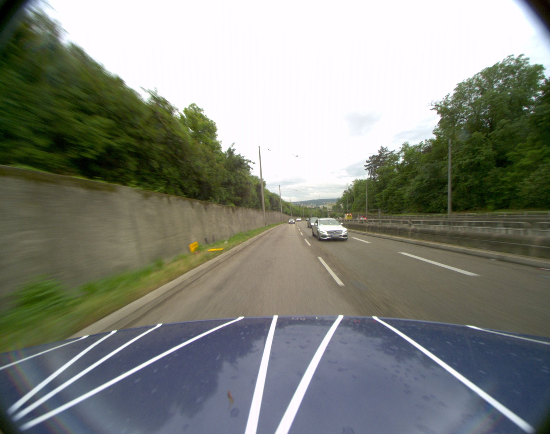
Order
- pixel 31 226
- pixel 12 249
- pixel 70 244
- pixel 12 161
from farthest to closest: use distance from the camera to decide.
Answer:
pixel 12 161
pixel 70 244
pixel 31 226
pixel 12 249

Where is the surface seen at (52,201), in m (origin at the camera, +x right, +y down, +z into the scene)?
(-3.96, -0.32, 3.42)

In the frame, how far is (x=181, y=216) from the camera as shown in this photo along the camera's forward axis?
292 inches

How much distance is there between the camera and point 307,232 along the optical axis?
20.0m

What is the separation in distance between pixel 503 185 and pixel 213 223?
3319cm

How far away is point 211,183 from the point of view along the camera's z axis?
494 inches

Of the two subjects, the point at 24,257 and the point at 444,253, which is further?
the point at 444,253

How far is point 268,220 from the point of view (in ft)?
105

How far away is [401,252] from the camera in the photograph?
8840 mm

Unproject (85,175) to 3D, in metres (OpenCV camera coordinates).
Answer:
(-7.04, -1.62, 7.13)

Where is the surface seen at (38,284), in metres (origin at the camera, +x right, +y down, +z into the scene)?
(-3.76, 1.04, 3.06)

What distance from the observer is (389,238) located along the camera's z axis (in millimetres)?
12314

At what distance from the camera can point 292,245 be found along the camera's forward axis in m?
11.7

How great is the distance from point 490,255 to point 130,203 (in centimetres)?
1165

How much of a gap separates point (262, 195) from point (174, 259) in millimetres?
22850

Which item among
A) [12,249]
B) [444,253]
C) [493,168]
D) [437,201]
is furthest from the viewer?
[437,201]

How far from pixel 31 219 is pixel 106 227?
1262 mm

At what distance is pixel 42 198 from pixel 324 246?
1030cm

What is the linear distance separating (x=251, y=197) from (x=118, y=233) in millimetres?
19052

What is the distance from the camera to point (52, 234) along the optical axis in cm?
333

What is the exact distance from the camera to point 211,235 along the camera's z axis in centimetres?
975

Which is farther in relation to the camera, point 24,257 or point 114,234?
point 114,234

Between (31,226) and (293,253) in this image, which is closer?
(31,226)
